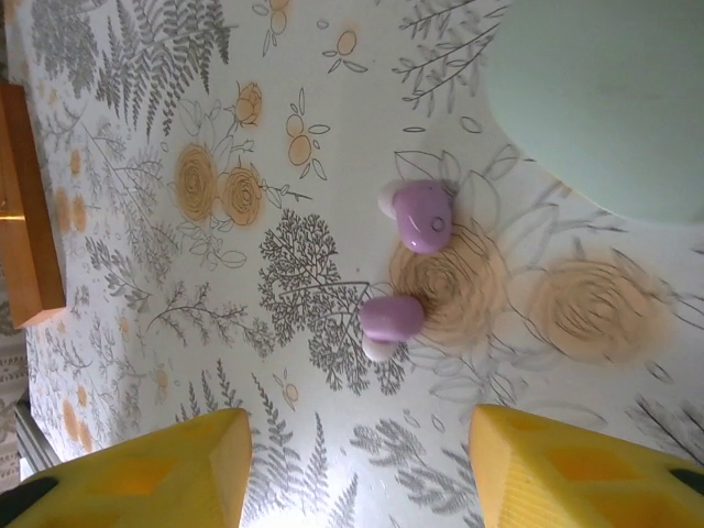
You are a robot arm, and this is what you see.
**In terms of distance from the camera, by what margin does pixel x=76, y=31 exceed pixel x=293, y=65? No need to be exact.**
Something like 13 centimetres.

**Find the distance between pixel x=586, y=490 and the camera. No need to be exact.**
I'd say 6 centimetres.

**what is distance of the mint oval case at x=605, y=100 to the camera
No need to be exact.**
The camera is 8 centimetres from the mint oval case at x=605, y=100.

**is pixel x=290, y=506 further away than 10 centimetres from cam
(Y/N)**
Y

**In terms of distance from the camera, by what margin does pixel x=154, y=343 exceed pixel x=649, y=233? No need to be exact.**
Pixel x=154, y=343 sits 17 centimetres further back.

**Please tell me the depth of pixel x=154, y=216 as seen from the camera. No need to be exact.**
Around 25 centimetres.

